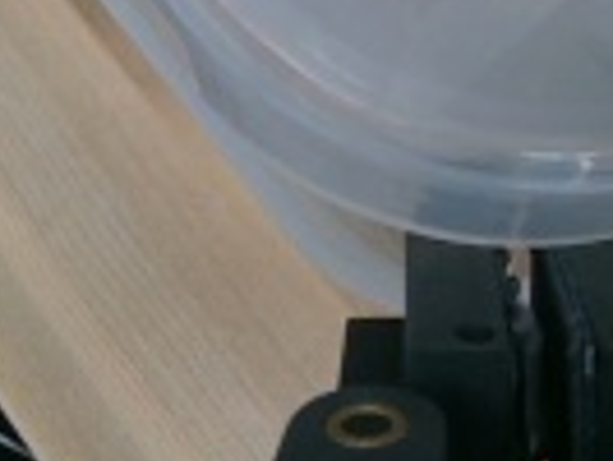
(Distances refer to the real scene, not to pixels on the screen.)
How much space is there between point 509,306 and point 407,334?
1.2cm

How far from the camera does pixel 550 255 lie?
3.97 inches

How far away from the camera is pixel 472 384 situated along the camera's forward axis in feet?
0.265

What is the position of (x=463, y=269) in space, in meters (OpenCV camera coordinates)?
(0.015, 0.004, 0.096)

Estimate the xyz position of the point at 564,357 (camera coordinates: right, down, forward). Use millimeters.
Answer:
(22, 11, 83)

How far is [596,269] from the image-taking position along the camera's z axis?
93 mm

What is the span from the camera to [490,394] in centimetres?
8.0

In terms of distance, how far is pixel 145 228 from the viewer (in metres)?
0.253

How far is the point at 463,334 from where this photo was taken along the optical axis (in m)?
0.085

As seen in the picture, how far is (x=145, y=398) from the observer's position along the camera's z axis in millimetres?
248

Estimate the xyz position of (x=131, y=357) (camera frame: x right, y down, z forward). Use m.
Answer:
(-0.041, 0.030, 0.250)

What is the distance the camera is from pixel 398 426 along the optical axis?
0.072 meters

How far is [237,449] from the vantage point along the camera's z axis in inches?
9.51
